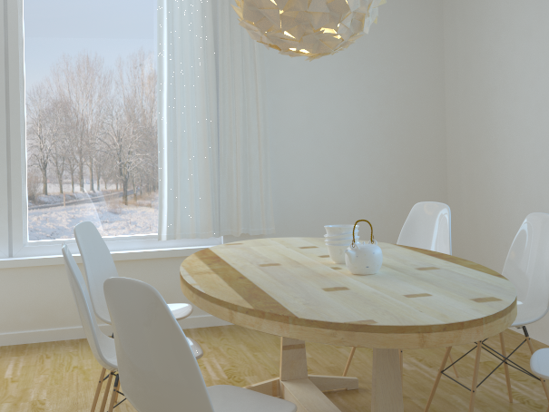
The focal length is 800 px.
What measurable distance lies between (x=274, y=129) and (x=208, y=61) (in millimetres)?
665

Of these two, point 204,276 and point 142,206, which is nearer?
point 204,276

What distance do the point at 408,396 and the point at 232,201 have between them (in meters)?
2.02

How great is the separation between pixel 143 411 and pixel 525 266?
6.56 ft

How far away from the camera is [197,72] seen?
5374mm

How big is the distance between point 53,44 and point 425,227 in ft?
8.95

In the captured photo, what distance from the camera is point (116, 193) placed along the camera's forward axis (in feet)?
18.0

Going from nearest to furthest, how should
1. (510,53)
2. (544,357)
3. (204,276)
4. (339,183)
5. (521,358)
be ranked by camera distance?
(544,357) < (204,276) < (521,358) < (510,53) < (339,183)

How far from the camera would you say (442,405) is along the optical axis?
3.81 m

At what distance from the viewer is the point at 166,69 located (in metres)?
5.33

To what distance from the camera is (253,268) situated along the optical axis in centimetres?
339

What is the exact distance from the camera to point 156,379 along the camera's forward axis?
7.24 feet

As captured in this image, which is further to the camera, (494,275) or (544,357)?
(494,275)

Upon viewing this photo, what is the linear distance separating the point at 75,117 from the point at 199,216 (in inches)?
41.2

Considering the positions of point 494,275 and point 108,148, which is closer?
point 494,275

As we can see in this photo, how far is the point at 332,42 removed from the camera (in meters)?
3.13

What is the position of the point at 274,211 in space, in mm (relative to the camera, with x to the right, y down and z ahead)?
(2, 39, 5656)

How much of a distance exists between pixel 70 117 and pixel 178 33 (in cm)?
90

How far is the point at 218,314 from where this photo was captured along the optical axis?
9.12ft

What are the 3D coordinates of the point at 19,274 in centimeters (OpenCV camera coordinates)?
(-162, 43, 529)

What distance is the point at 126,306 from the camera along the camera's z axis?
2.20 metres

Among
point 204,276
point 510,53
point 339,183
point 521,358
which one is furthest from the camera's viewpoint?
point 339,183

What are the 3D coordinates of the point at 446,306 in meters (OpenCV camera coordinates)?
(0.54, 0.31, 2.51)
